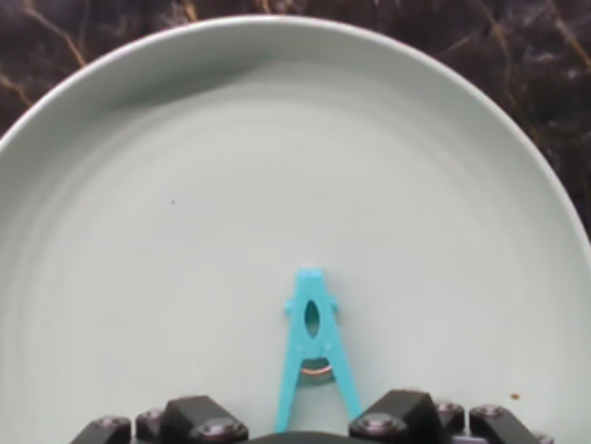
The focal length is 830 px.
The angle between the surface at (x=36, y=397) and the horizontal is 17°.
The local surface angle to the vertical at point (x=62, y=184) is 54°.
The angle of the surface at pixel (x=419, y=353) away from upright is 87°.
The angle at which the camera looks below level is 89°.
